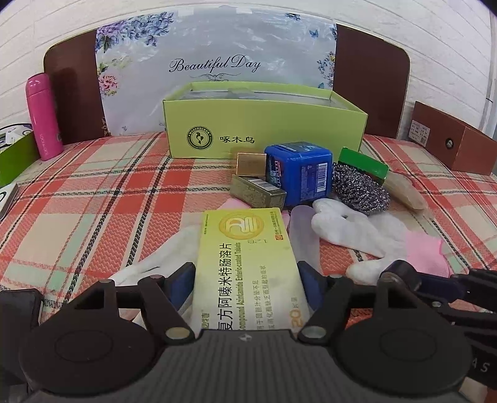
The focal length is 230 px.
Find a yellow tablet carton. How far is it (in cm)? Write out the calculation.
Pixel: (248, 267)
Opposite edges: (196, 270), (298, 268)
Apparent span = √((298 − 196)² + (270 − 268)²) = 102 px
True span ≈ 6.3 cm
Distance from the camera = focal length × true span / apparent span = 230 × 6.3 / 102 = 14.2 cm
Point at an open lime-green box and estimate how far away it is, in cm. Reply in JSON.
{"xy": [264, 130], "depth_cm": 29.1}
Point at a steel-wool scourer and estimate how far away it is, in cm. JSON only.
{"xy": [360, 189], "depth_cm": 21.7}
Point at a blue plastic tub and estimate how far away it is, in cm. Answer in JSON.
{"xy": [298, 174], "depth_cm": 21.4}
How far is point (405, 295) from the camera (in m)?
0.073
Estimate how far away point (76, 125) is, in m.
0.400
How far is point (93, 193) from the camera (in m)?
0.252
